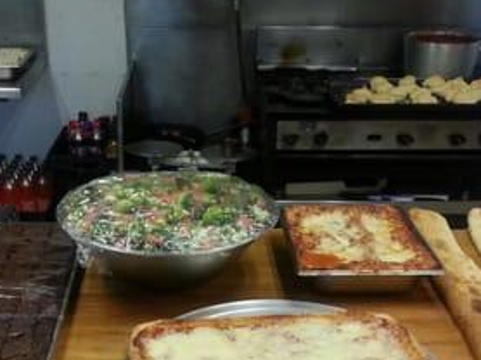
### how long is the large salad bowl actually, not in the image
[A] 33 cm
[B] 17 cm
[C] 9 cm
A

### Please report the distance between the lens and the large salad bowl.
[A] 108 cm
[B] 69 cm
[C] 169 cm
C

